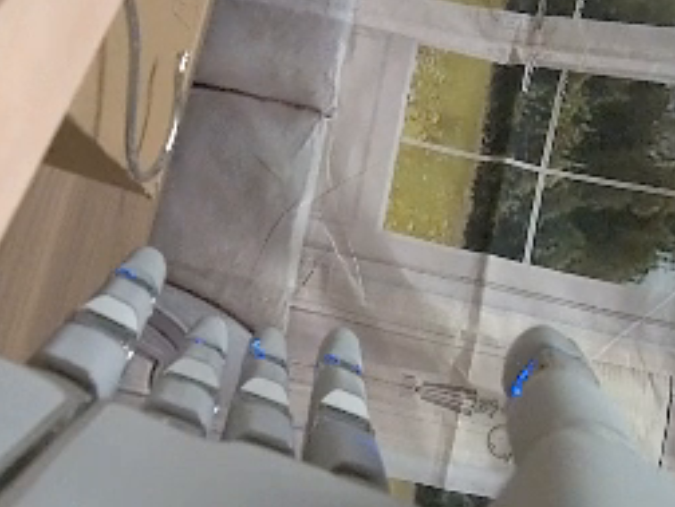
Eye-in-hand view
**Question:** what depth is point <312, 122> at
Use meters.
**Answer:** 0.521

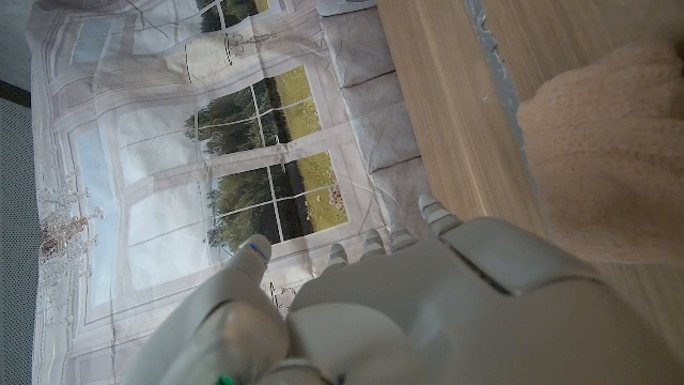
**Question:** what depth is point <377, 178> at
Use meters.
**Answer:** 0.463

